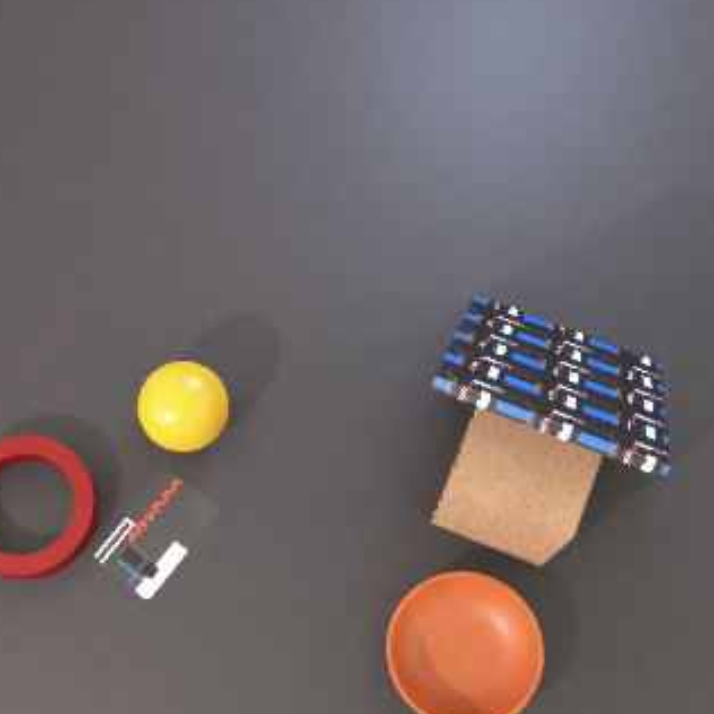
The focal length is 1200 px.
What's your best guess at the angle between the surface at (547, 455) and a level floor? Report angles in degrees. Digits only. 0
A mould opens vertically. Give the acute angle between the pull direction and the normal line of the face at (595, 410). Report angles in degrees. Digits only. 52
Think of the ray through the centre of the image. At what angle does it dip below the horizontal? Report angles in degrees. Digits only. 71
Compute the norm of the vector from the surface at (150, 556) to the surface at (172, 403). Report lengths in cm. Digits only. 12.1
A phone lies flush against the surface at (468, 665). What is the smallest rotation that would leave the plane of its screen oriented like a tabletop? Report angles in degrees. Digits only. 0
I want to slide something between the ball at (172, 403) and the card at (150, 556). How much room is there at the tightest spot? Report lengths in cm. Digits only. 1.9
